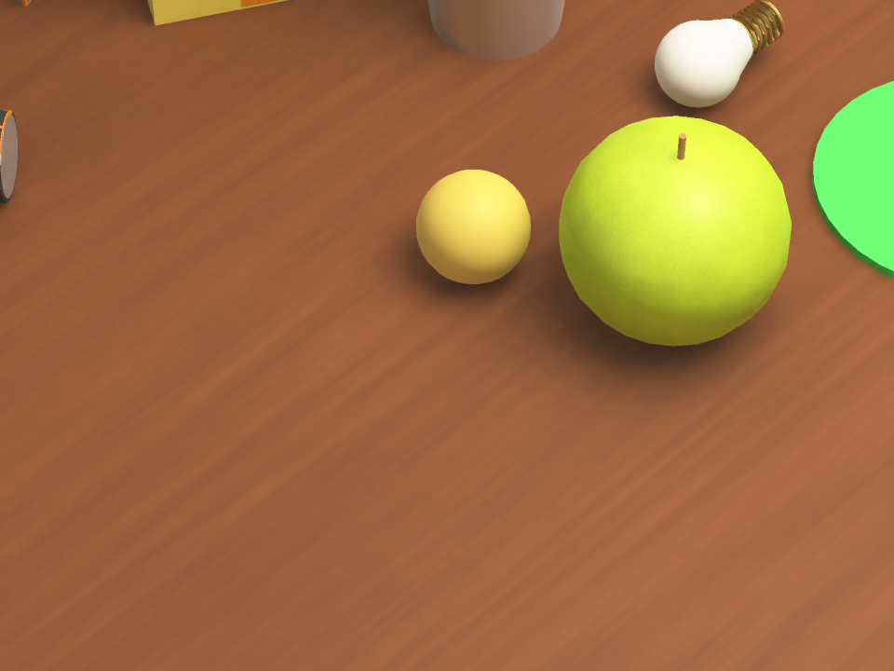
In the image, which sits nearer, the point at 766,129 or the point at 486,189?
the point at 486,189

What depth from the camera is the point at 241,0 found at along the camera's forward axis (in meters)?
1.12

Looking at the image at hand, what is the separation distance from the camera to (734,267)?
97.1 cm

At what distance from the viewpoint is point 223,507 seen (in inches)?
38.34

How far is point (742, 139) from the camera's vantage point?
99.5 centimetres

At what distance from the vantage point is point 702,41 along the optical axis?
3.506 ft

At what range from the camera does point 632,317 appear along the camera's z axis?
98.3 centimetres

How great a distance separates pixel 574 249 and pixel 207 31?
8.07 inches

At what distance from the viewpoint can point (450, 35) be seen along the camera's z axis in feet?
3.63

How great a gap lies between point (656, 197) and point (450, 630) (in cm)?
15.7

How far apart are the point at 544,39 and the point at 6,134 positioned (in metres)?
0.20

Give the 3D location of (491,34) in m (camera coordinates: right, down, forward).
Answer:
(0.016, -0.111, 1.094)

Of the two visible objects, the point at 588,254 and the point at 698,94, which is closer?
the point at 588,254

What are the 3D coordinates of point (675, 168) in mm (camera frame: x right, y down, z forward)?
(75, -55, 972)

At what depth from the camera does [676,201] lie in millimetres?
966

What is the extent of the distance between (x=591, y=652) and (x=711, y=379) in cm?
11.9

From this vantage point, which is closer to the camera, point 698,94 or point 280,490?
point 280,490
